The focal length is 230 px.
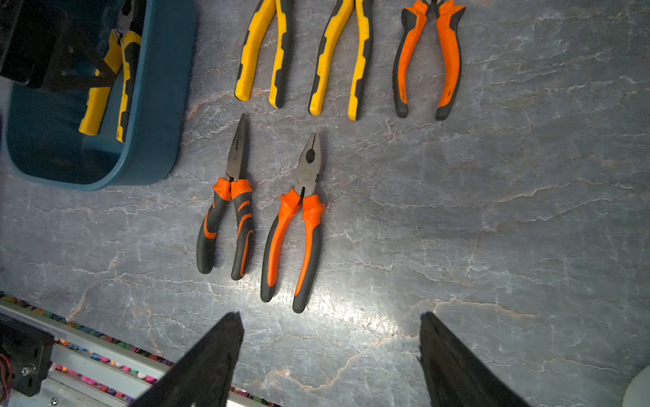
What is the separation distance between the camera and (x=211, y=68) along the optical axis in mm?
266

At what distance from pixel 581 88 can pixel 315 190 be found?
0.801 ft

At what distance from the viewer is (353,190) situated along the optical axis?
0.746 feet

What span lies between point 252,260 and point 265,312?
52 millimetres

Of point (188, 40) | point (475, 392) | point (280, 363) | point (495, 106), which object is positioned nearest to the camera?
point (475, 392)

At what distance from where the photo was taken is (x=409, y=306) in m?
0.212

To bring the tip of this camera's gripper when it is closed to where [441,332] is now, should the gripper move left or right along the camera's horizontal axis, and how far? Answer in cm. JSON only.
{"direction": "right", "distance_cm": 4.0}

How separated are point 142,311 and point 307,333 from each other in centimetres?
20.3

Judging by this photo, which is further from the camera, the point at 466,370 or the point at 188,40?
the point at 188,40

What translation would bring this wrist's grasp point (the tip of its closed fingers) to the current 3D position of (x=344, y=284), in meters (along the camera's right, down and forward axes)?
(0.017, 0.028, 0.129)

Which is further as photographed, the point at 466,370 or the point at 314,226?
the point at 314,226

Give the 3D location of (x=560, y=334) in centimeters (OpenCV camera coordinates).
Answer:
(19.4, 10.6, 18.9)

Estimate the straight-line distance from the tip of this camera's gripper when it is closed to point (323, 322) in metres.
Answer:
0.147

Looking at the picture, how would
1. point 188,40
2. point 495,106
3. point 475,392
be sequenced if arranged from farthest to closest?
point 188,40 > point 495,106 > point 475,392

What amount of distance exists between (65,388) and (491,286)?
0.503m

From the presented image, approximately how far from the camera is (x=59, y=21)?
0.174 metres

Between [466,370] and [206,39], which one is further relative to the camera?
[206,39]

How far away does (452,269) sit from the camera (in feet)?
0.678

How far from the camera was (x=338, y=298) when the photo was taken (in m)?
0.225

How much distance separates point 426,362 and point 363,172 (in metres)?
0.161

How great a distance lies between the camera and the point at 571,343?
18.7 centimetres

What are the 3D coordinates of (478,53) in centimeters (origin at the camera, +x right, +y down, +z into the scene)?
(14.1, -12.4, 21.1)

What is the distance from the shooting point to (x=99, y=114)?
0.928 feet

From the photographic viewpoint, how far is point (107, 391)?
0.277 m

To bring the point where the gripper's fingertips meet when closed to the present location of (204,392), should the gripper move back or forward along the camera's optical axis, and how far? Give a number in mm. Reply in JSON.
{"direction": "back", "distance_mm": 21}

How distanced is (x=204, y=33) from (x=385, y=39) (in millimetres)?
211

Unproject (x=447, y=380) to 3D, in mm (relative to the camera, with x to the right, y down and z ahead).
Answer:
(40, 57, 76)
